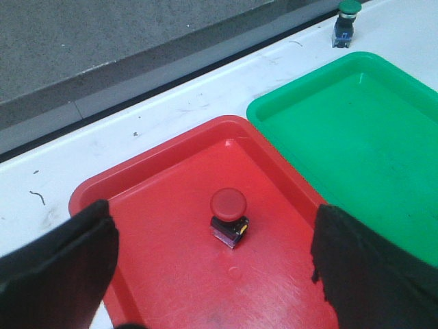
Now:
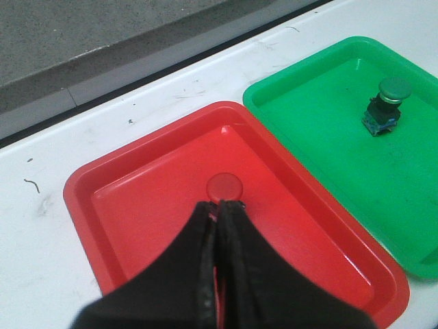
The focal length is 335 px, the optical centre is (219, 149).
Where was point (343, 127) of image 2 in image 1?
[345, 141]
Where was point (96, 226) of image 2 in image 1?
hidden
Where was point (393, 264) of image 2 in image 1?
hidden
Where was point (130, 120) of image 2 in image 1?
[135, 133]
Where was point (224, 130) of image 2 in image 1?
[227, 143]
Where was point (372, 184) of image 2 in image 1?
[375, 199]
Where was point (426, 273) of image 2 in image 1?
hidden
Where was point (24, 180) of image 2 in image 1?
[30, 192]
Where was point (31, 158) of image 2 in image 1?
[37, 170]
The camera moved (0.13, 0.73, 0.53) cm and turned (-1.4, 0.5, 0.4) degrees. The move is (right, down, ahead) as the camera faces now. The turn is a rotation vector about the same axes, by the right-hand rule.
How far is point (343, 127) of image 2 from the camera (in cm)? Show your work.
Match in image 1: (345, 141)
Lens distortion: small
Corrected for the turn = (345, 141) rotated by (1.4, -0.5, -0.4) degrees = (342, 132)
Disparity in y = 132 - 127 = 5 px, too small to triangulate
Depth by eye ≈ 47.8 cm
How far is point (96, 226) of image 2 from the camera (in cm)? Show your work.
Match in image 1: hidden, so can't triangulate
Depth by eye ≈ 39.3 cm
